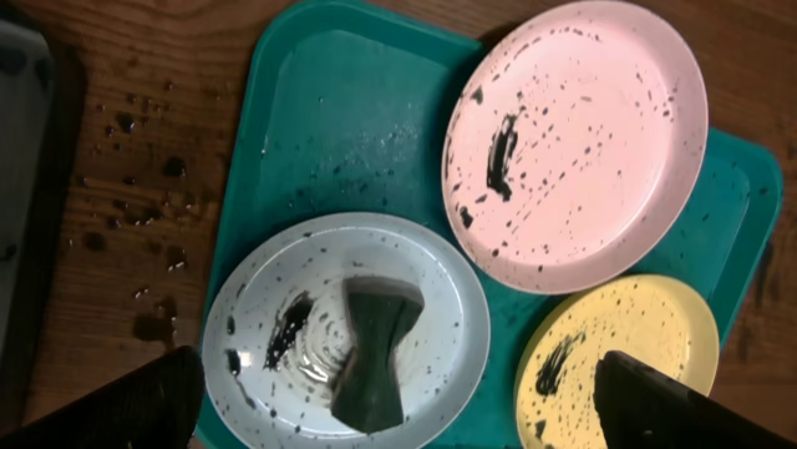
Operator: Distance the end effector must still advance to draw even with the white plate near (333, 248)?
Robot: 6.3 in from the fingertips.
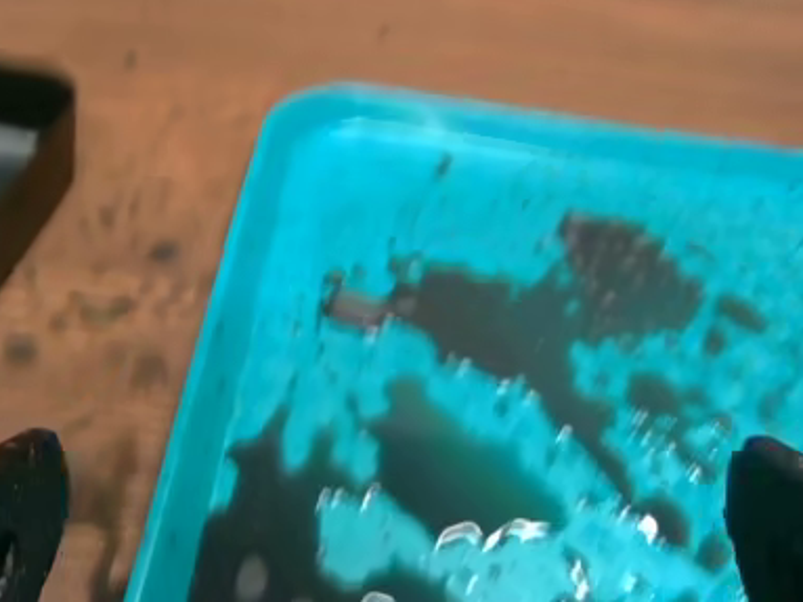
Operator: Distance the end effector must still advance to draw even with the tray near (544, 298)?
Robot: 6.7 in from the fingertips.
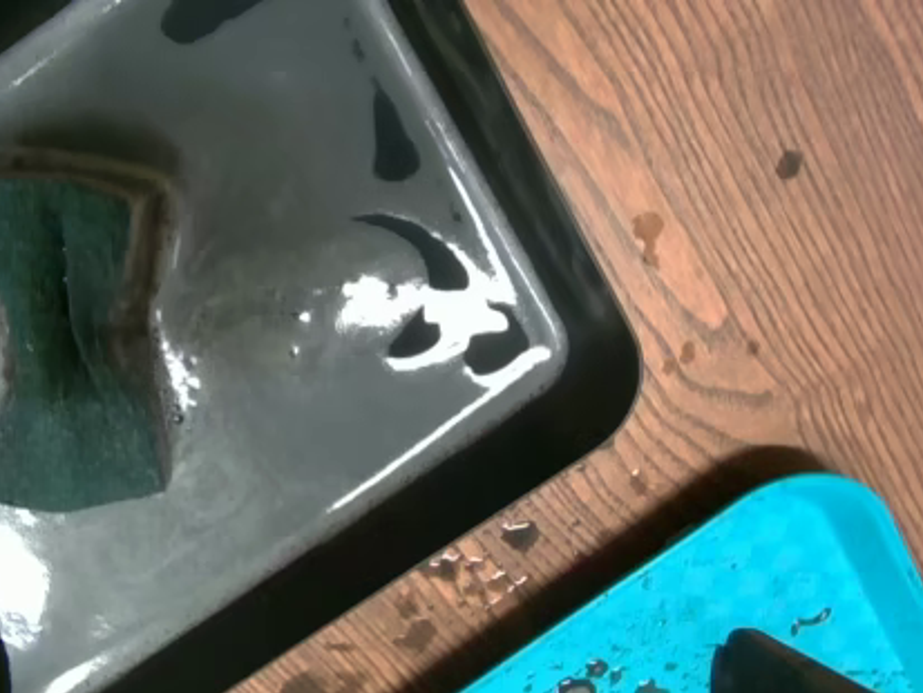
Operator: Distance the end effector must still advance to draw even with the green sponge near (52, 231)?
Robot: 4.3 in from the fingertips.
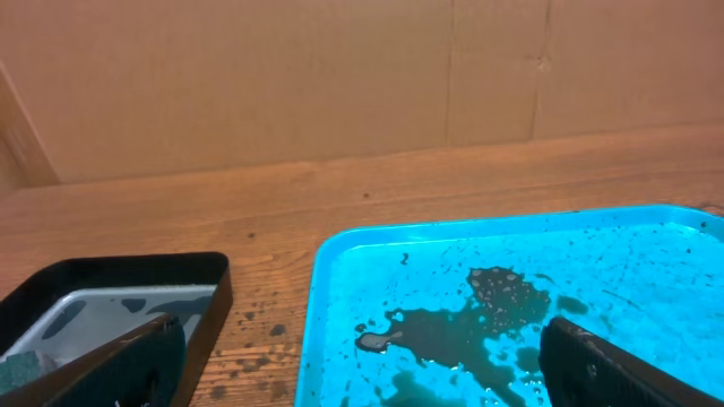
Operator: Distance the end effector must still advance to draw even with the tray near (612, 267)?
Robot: 8.1 in from the fingertips.
